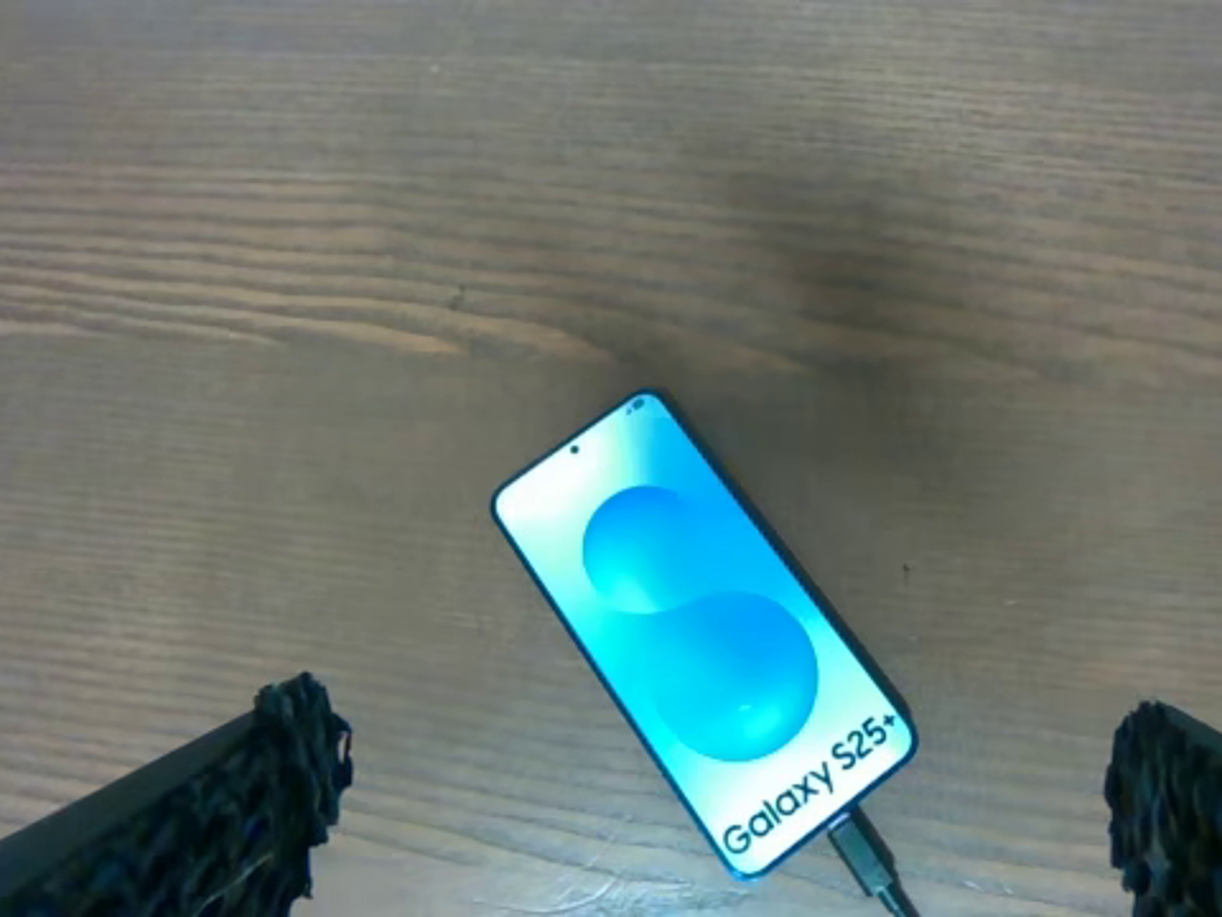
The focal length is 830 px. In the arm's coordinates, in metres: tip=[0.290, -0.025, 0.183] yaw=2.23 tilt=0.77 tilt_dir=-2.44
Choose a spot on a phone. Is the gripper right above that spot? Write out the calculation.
Phone: at (759, 704)
Spot straight below the gripper: (738, 737)
Offset right in the picture ≈ 0.007 m
Offset up in the picture ≈ 0.010 m
Picture right, in the arm's axes = (cos(yaw), sin(yaw)) = (cos(2.23), sin(2.23)) = (-0.612, 0.790)
Picture up, in the arm's axes = (-sin(yaw), cos(yaw)) = (-0.790, -0.612)
Move = offset right × picture right + offset up × picture up = 0.007 × (-0.612, 0.790) + 0.010 × (-0.790, -0.612) = (-0.012, -0.001) m
New position = tip + move = (0.290, -0.025) + (-0.012, -0.001) = (0.278, -0.026) m
Length of the move = √((-0.012)² + (-0.001)²) = 0.012 m
Lined up (within 0.02 m)? 0.012 < 0.02, so yes
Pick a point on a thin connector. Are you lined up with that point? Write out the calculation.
Thin connector: at (856, 839)
Spot straight below the gripper: (738, 737)
Offset right in the picture ≈ 0.037 m
Offset up in the picture ≈ -0.030 m
Picture right, in the arm's axes = (cos(yaw), sin(yaw)) = (cos(2.23), sin(2.23)) = (-0.612, 0.790)
Picture up, in the arm's axes = (-sin(yaw), cos(yaw)) = (-0.790, -0.612)
Move = offset right × picture right + offset up × picture up = 0.037 × (-0.612, 0.790) + (-0.030) × (-0.790, -0.612) = (0.001, 0.048) m
New position = tip + move = (0.290, -0.025) + (0.001, 0.048) = (0.291, 0.023) m
Length of the move = √(0.001² + 0.048²) = 0.048 m
Lined up (within 0.02 m)? 0.048 ≥ 0.02, so no
